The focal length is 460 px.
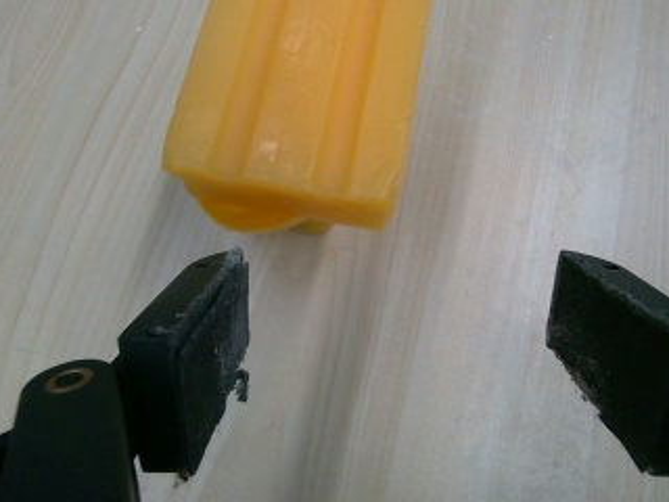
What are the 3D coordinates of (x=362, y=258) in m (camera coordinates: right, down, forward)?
(0.013, 0.003, 0.212)

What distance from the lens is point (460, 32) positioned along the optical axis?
0.238 meters

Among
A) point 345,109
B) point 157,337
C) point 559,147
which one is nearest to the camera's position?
point 157,337

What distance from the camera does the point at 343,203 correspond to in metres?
0.133

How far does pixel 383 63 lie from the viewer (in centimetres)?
13.6

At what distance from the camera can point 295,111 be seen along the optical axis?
0.439ft

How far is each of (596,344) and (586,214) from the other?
0.497ft

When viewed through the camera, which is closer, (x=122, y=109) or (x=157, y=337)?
(x=157, y=337)

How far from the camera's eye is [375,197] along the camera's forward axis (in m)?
0.128

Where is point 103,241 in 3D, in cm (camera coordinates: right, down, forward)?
(-10.9, -0.4, 22.0)

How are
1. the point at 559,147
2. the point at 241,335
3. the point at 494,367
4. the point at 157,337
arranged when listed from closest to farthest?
the point at 157,337 < the point at 241,335 < the point at 494,367 < the point at 559,147

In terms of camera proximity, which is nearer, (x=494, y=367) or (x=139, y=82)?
(x=494, y=367)

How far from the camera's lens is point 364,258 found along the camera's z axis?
0.694 feet

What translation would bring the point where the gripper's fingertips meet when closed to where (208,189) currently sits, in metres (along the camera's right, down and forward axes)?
(-0.055, -0.027, 0.029)

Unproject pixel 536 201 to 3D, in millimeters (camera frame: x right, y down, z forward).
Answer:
(98, -24, 214)

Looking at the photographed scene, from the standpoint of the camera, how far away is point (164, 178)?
0.742 ft

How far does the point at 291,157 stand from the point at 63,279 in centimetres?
14.8

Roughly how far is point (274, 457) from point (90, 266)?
122 mm

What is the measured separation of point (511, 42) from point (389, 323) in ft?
0.530

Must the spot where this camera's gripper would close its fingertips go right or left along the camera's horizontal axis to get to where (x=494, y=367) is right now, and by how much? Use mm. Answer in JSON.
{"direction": "right", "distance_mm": 55}

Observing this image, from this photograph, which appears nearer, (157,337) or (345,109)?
(157,337)

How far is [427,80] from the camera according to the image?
232 mm

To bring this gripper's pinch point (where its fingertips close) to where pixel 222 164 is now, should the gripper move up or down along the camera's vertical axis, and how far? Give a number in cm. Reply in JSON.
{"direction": "up", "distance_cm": 3.2}

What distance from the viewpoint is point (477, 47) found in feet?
0.772

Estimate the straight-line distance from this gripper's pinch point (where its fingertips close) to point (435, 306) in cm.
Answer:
9.8

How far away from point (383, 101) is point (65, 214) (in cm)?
17.2
